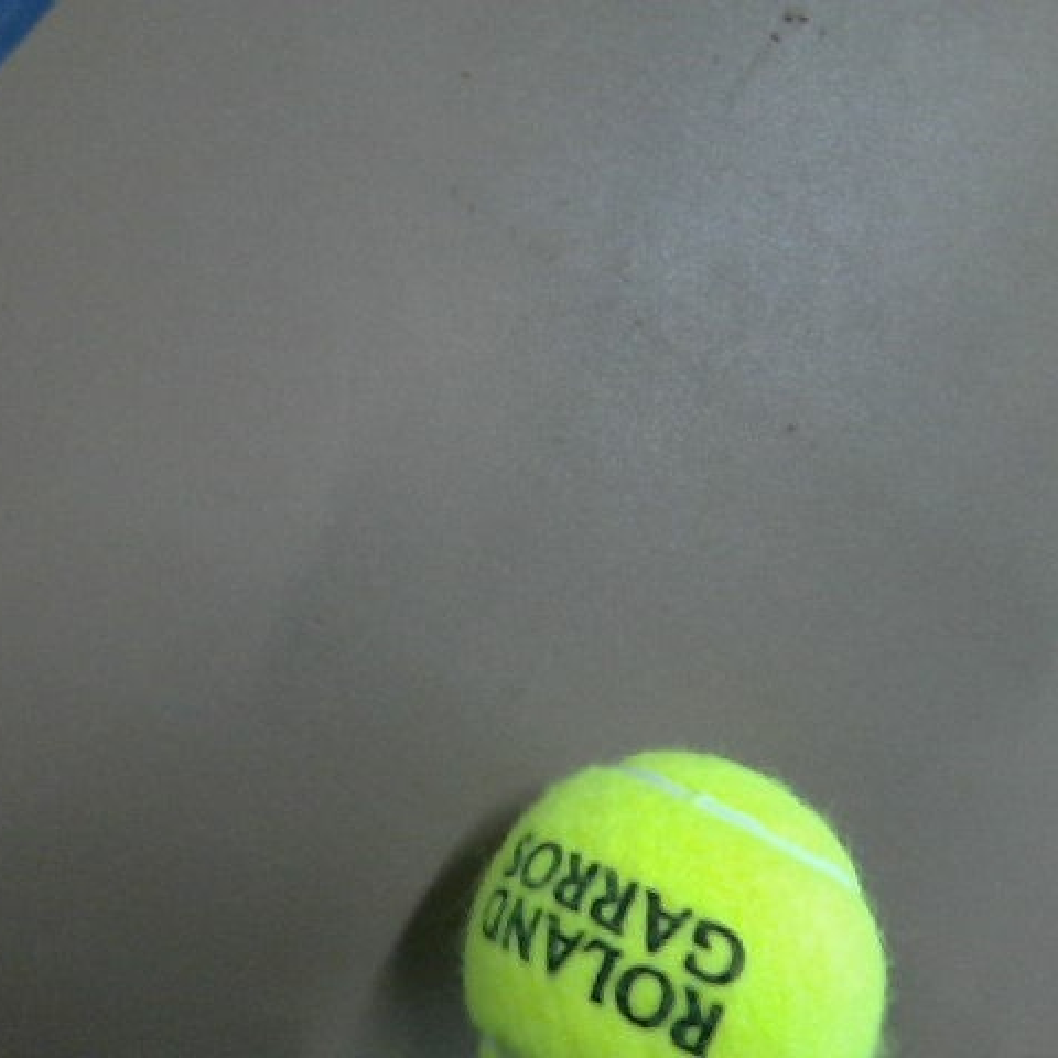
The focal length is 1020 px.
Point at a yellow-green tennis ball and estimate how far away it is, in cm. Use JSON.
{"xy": [668, 909], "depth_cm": 14.8}
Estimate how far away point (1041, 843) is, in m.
0.22
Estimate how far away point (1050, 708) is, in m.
0.22
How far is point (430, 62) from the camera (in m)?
0.21
